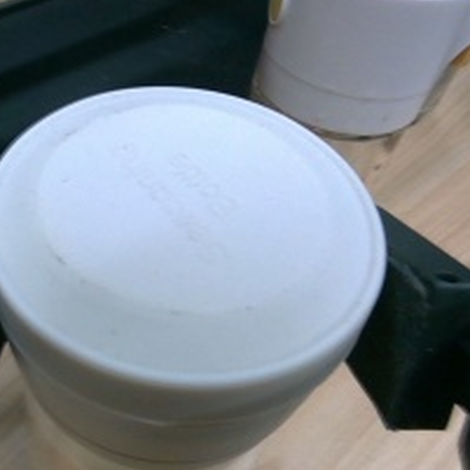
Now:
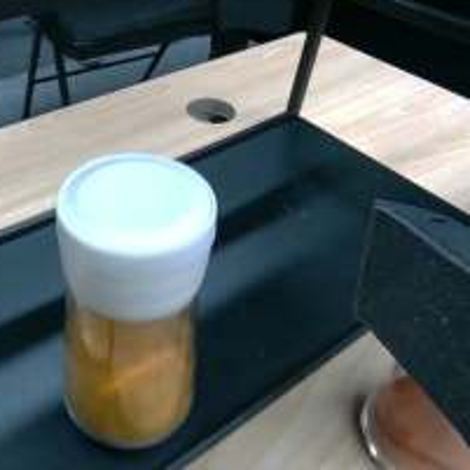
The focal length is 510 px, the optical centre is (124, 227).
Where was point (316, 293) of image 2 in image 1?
hidden
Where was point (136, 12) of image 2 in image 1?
out of view
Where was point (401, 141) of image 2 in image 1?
out of view
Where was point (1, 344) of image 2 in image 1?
out of view
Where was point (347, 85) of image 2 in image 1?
out of view
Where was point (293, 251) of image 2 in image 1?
[166, 62]
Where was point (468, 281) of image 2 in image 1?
on the gripper
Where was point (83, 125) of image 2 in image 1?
out of view
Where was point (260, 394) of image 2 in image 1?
hidden
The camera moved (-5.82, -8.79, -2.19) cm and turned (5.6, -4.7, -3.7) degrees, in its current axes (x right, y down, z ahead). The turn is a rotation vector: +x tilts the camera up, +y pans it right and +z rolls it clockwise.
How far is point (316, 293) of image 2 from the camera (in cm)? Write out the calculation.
In image 1: hidden, so can't triangulate
Estimated depth ≈ 32.7 cm
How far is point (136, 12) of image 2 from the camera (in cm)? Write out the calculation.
In image 1: out of view, so can't triangulate
Estimated depth ≈ 123.0 cm
